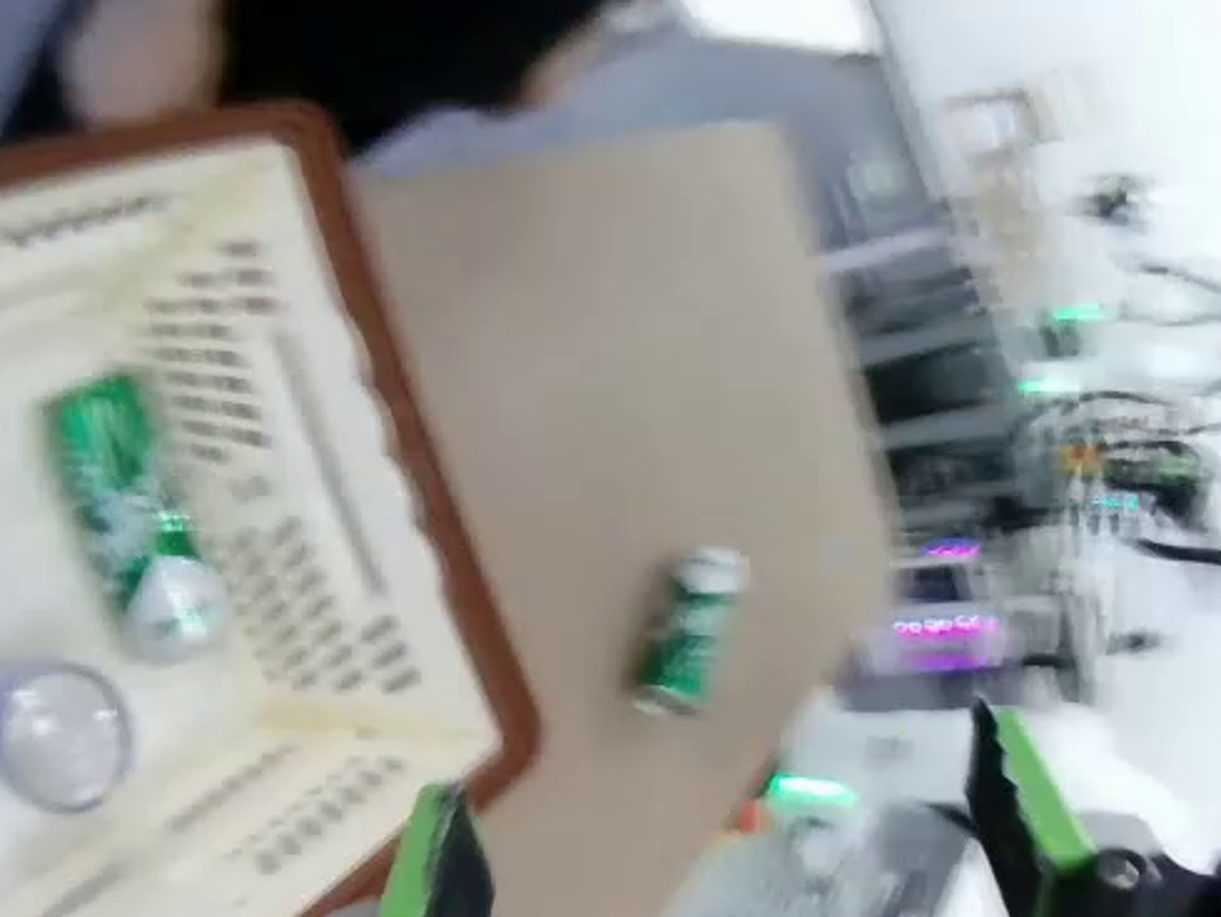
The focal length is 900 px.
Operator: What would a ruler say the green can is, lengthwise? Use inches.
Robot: 5.4
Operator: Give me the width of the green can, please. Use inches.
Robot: 2.5
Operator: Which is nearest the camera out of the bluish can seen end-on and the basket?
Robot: bluish can seen end-on
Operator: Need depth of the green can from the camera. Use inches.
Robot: 27.1
